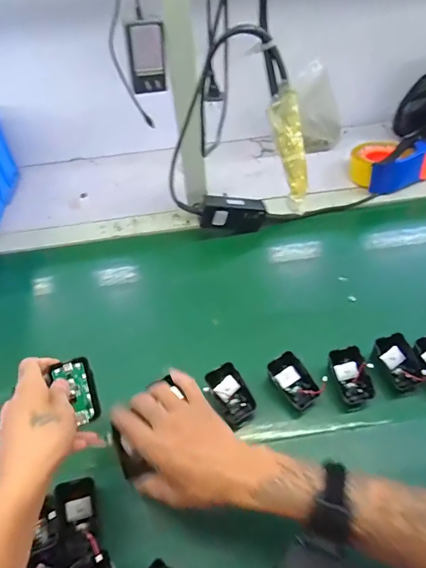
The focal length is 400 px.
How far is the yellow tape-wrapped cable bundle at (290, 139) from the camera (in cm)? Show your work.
Edge pixels: (281, 86), (299, 211)
Real span ≈ 7.6 cm
Span in the image = √((299 - 281)² + (211 - 86)²) = 126 px
Distance = focal length · real span / span in the image = 400 · 7.6 / 126 = 24.1 cm
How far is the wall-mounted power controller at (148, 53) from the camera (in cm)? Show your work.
Edge pixels: (142, 20), (150, 93)
Real span ≈ 9.4 cm
Span in the image = √((150 - 142)² + (93 - 20)²) = 73 px
Distance = focal length · real span / span in the image = 400 · 9.4 / 73 = 51.5 cm
